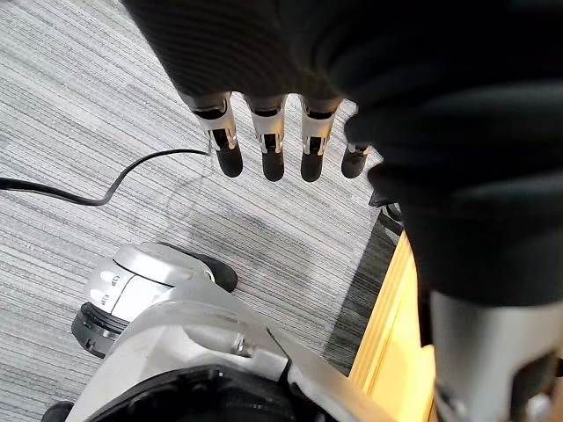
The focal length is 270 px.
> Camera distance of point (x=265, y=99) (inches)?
4.3 inches.
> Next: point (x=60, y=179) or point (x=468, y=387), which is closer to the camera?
Point (x=468, y=387).
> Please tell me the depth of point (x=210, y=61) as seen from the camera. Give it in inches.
3.1 inches.
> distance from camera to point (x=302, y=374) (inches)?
4.0 inches.
